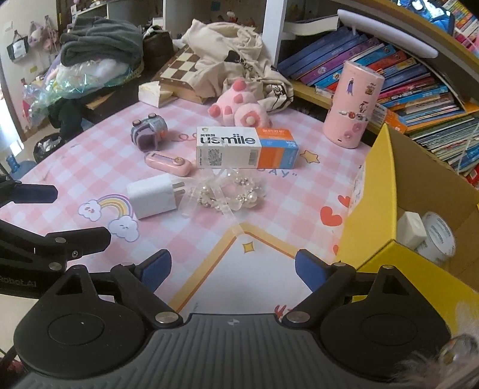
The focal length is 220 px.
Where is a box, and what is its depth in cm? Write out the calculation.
Pixel: (236, 147)
Edges: (196, 147), (298, 148)
Apparent size = √((298 - 196)² + (148 - 147)²) = 102 px
True size ≈ 14.3 cm
Depth = focal length · true size / apparent size = 220 · 14.3 / 102 = 30.8 cm
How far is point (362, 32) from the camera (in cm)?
33.7
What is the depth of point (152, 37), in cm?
42.7
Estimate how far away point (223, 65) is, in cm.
39.1
